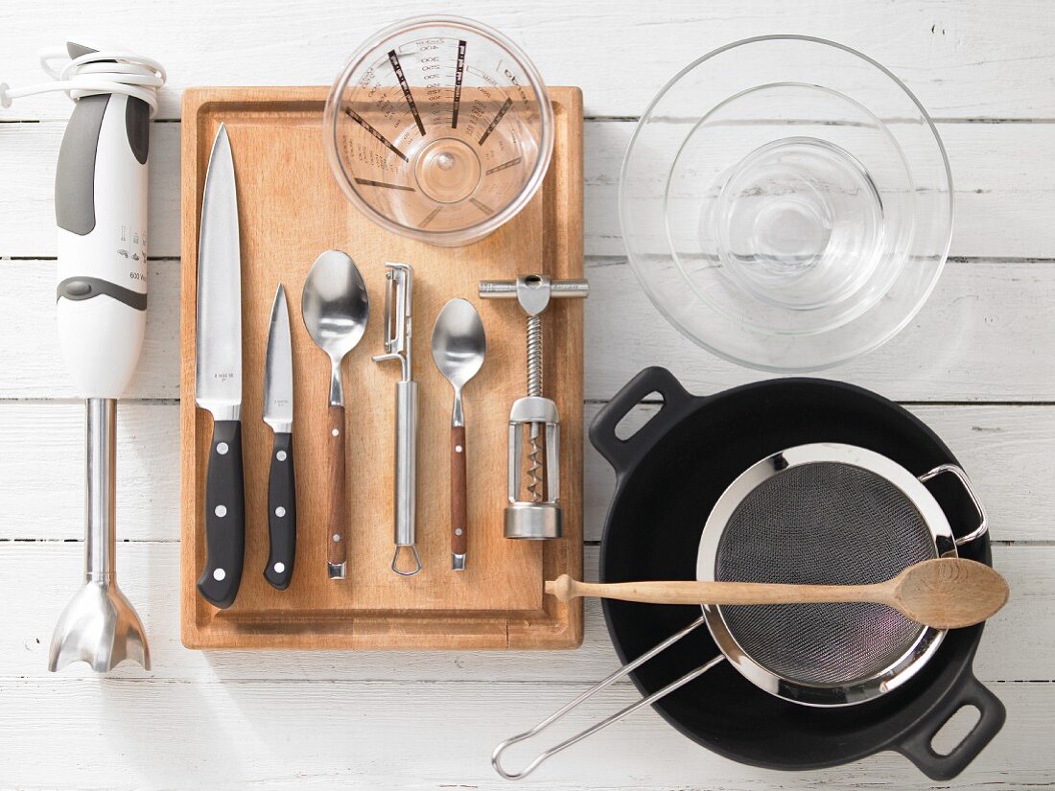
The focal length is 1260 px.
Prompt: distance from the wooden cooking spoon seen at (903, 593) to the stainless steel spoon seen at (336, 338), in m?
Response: 0.412 m

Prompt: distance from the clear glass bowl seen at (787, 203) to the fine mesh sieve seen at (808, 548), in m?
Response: 0.239 m

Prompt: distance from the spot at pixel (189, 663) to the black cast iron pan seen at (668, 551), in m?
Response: 0.354 m

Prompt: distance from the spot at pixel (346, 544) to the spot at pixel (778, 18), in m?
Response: 0.484 m

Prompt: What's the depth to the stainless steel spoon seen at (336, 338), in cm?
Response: 86.5 cm

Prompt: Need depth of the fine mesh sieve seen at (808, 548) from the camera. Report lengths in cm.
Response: 85.7 cm

